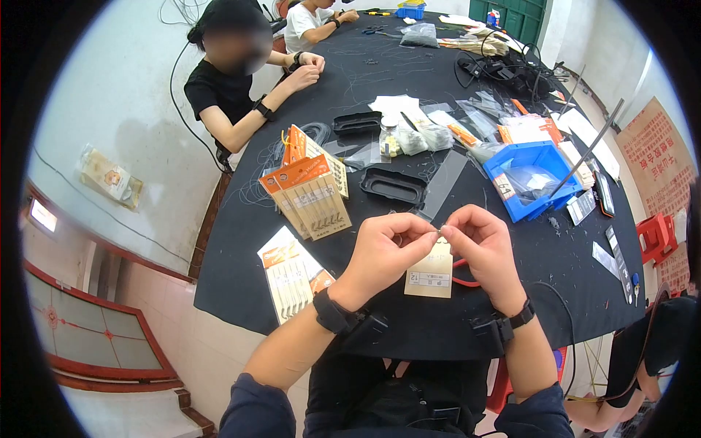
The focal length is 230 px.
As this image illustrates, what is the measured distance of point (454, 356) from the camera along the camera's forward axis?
10.99 inches

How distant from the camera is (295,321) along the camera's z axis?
0.263m

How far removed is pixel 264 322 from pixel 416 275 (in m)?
0.258

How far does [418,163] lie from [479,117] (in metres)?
0.241

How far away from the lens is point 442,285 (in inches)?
12.24

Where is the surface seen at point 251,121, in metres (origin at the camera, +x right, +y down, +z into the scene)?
(-0.291, -0.290, 0.477)

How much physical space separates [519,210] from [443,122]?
26.0 cm

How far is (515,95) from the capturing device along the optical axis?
0.484 m

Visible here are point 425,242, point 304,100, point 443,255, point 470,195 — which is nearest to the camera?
point 425,242

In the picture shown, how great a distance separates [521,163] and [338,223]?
0.381 meters

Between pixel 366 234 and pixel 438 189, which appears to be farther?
pixel 438 189

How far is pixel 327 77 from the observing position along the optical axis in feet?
1.869

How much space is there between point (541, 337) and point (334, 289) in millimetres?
289

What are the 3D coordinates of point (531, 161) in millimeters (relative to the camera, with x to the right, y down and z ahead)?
(352, -151, 355)

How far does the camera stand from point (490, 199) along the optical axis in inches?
14.27

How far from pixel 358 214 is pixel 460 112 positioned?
1.209 feet

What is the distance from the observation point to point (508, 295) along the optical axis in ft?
0.722

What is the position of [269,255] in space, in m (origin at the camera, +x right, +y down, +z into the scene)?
(-0.162, 0.038, 0.362)

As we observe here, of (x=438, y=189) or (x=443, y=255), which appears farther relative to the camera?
(x=438, y=189)

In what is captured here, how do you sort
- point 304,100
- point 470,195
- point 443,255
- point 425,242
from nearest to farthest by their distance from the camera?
point 425,242 < point 443,255 < point 470,195 < point 304,100

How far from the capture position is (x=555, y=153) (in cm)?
31.1

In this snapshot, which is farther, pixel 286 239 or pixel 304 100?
pixel 304 100

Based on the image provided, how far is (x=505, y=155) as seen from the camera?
32.9cm
